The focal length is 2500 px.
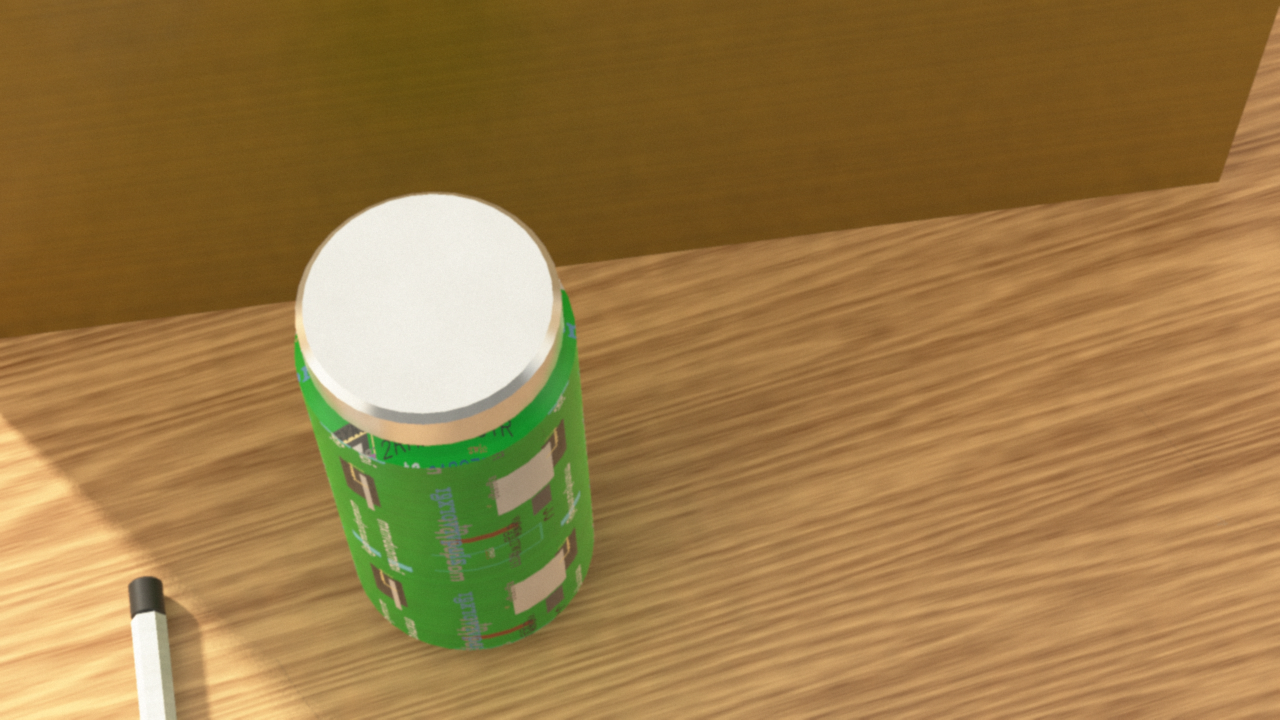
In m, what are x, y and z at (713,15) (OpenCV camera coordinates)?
(0.020, -0.092, 0.665)

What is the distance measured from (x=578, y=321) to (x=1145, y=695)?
0.660ft

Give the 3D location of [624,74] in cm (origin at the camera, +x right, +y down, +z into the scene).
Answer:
(-0.4, -7.8, 68.4)

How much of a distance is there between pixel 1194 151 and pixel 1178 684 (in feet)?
0.546

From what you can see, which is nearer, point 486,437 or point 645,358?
point 486,437

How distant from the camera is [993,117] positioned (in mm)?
729

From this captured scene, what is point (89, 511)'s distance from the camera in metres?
0.734

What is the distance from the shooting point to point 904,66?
0.699 meters

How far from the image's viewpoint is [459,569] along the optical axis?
0.655 meters

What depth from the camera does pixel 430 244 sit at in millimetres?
606

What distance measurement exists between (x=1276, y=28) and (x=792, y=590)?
0.253m

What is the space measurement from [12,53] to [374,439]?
0.142 metres

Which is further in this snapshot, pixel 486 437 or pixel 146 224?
pixel 146 224

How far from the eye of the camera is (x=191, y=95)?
2.182ft

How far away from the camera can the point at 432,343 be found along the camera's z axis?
59.4 centimetres

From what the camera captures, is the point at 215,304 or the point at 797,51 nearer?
the point at 797,51

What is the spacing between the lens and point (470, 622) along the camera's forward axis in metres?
0.687
